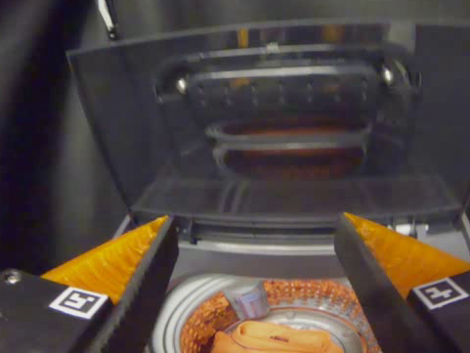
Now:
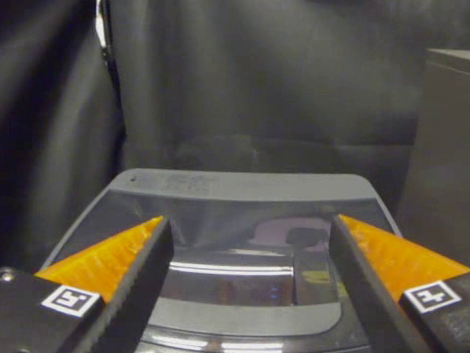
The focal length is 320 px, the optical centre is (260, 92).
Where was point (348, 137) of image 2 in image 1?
hidden
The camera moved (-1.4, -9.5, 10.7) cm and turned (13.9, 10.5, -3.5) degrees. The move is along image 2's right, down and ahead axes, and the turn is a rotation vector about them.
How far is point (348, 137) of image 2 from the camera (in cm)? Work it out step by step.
Same point in image 1: hidden, so can't triangulate
Depth by eye ~ 54.1 cm
